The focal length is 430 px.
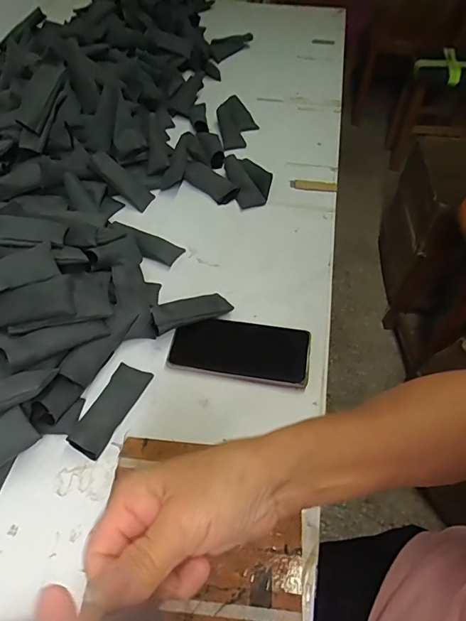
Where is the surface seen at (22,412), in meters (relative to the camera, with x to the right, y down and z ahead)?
(-0.201, 0.097, 0.413)

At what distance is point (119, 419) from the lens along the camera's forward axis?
1.492 ft

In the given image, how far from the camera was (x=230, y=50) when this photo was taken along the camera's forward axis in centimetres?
98.0

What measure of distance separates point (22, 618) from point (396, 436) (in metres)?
0.337

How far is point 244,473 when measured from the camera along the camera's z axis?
219 millimetres

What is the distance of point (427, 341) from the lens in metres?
1.456

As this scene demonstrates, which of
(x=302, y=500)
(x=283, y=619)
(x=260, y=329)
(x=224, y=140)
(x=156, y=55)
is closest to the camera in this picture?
(x=302, y=500)

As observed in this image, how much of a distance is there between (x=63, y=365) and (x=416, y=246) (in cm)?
114.2

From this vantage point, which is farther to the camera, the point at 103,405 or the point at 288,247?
the point at 288,247

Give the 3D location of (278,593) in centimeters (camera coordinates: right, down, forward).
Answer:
(3.8, 23.3, 35.6)

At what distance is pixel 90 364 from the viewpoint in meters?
0.463

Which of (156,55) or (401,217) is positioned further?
(401,217)

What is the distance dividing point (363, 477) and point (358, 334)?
1.234 meters

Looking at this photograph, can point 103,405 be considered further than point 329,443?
Yes

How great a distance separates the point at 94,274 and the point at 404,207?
3.264 feet

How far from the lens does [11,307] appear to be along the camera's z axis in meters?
0.436

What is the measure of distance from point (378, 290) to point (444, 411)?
56.42 inches

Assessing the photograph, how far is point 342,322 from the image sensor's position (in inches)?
58.58

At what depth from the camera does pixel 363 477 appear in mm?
265

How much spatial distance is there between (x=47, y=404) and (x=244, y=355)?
213 mm

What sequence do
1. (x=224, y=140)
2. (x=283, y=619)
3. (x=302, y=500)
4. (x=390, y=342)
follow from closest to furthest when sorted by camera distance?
(x=302, y=500) < (x=283, y=619) < (x=224, y=140) < (x=390, y=342)

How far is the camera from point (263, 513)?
228 millimetres

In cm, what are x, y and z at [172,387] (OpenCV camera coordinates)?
(-6.7, 8.6, 48.4)
